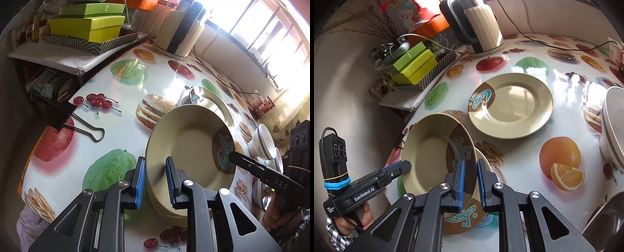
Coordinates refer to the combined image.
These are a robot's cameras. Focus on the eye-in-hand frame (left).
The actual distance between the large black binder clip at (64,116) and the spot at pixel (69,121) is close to 14 mm.
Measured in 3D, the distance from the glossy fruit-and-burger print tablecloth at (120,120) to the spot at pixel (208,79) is 378 mm.
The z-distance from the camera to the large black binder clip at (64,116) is 144 mm.
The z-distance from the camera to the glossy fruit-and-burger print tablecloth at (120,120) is 177 mm.
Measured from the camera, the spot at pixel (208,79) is 389 mm away.
